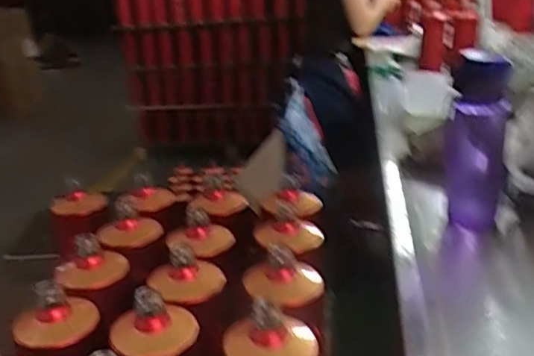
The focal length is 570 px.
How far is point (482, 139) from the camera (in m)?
0.724
